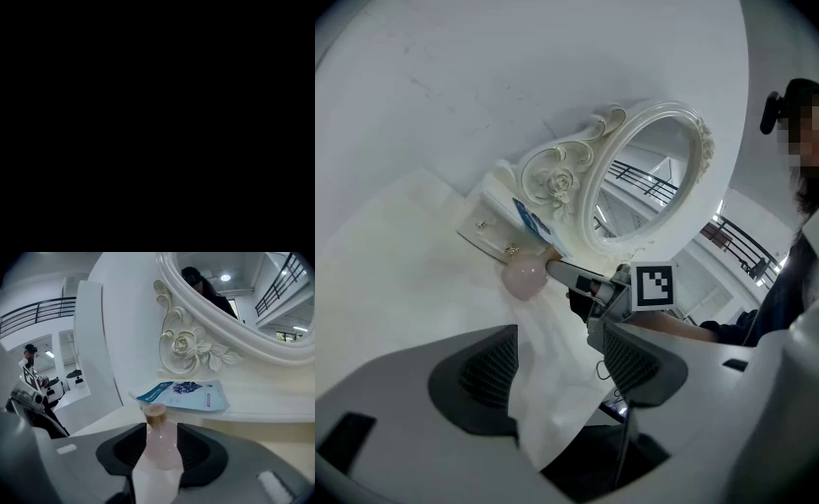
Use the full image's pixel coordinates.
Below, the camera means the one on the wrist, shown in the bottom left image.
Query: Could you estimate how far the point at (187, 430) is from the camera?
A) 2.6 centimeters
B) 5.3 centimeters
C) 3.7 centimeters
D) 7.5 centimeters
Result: D
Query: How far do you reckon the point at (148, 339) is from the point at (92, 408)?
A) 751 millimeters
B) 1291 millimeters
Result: A
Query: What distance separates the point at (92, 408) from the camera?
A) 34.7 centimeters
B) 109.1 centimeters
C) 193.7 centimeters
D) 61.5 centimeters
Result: D
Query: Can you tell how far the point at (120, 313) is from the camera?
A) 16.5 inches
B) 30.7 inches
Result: A
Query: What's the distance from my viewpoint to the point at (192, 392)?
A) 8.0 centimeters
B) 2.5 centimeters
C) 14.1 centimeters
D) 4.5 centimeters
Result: C
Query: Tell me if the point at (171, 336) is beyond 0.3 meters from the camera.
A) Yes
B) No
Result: B
